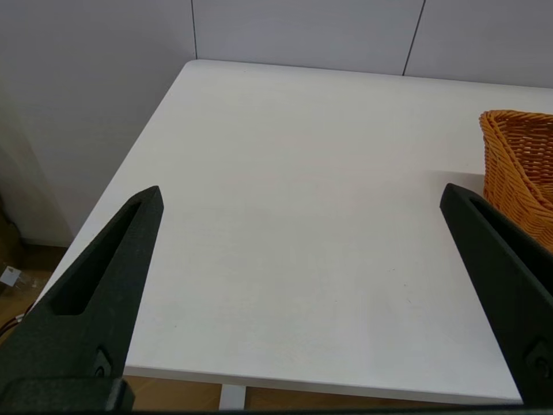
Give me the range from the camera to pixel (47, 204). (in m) 0.99 meters
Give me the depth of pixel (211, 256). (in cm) 36 centimeters
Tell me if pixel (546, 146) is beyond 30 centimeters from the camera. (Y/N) Y
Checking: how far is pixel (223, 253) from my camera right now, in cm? 36 centimeters
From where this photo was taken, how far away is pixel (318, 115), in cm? 58 centimeters
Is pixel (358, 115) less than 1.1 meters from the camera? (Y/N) Y
